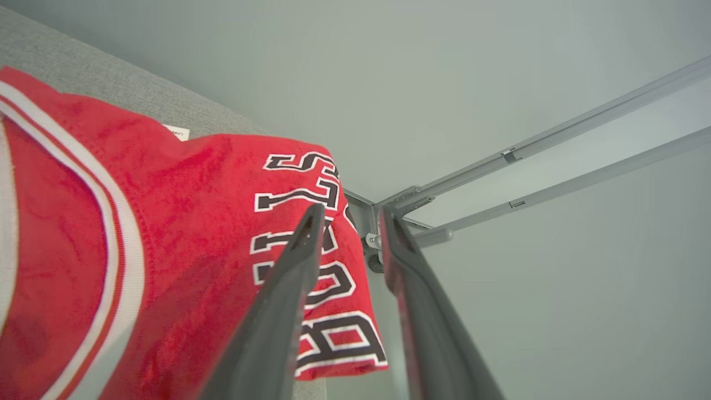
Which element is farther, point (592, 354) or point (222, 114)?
point (592, 354)

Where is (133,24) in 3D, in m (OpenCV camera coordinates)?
(-0.322, -0.250, 0.381)

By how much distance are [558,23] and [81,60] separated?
2.062ft

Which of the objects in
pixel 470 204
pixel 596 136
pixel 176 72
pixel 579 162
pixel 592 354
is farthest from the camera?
pixel 470 204

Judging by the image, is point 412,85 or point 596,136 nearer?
point 412,85

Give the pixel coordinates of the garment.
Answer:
(166, 249)

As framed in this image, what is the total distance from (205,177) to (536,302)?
0.795 meters

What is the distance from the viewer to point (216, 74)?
1.531 ft

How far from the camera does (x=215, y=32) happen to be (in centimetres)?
40.5

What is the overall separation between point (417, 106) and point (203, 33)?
0.408m

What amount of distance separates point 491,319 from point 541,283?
0.522 ft

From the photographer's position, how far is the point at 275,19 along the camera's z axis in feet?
1.311

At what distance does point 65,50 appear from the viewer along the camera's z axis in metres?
0.173

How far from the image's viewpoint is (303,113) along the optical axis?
56.3 centimetres

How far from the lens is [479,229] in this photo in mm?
815

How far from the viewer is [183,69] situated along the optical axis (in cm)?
45.2

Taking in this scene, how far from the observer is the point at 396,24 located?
42.5cm

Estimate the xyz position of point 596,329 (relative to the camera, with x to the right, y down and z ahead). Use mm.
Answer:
(546, 302, 582)
